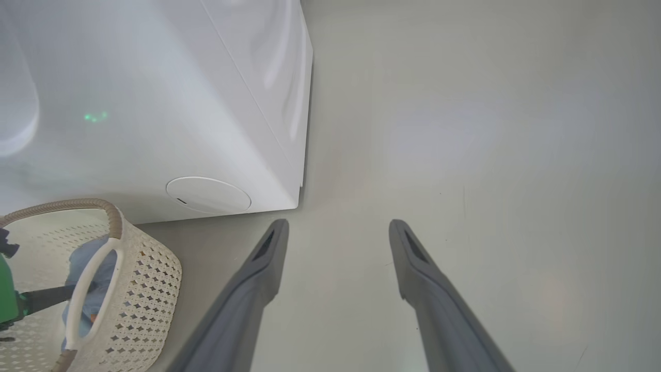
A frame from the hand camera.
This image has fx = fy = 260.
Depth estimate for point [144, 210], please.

approx. 0.380m

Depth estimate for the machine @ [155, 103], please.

approx. 0.203m

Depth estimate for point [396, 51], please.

approx. 0.539m

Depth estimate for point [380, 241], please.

approx. 0.343m

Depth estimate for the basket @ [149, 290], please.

approx. 0.303m

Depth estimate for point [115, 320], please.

approx. 0.254m

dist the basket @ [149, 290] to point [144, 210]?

approx. 0.134m

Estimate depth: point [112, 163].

approx. 0.273m

